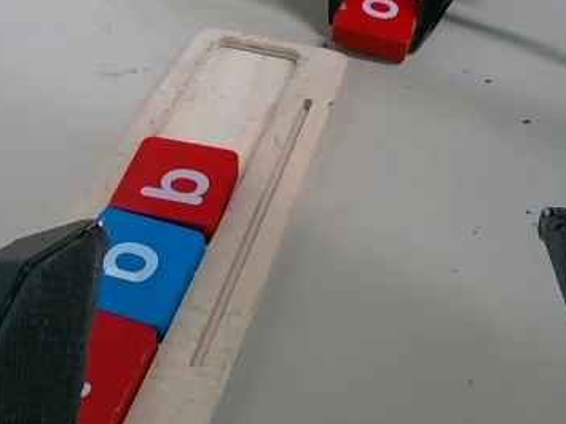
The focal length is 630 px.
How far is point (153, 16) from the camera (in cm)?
26.3
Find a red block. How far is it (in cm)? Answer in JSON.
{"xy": [180, 184], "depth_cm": 18.5}
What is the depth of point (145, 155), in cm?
19.2
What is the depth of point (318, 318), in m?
0.166
